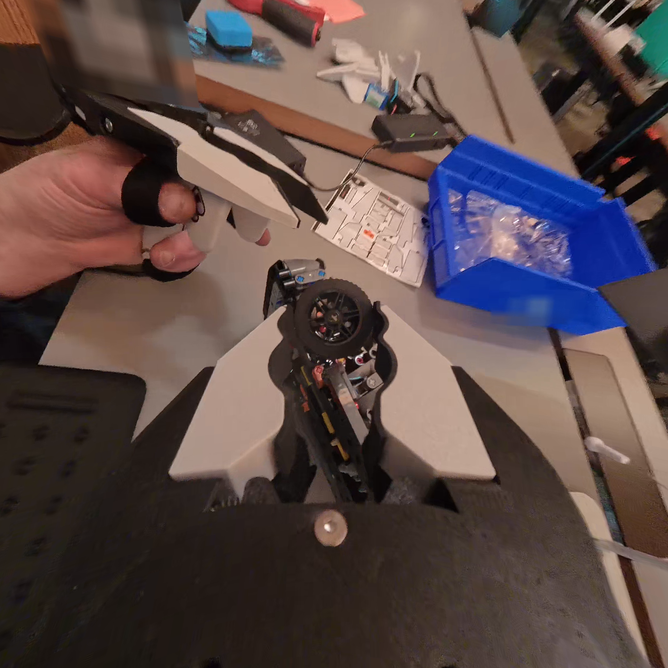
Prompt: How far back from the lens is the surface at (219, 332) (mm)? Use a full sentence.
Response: The distance from the camera to the surface at (219, 332) is 275 mm.

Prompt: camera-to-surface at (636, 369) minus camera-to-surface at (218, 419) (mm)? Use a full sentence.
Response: Along the optical axis, the surface at (636, 369) is offset behind the surface at (218, 419) by 372 mm.

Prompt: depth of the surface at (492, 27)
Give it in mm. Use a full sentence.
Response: From the lens, the surface at (492, 27) is about 822 mm away.

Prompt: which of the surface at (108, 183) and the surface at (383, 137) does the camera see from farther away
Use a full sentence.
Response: Comparing the surface at (383, 137) and the surface at (108, 183), the more distant object is the surface at (383, 137).

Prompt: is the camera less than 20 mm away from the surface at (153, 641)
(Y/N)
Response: N

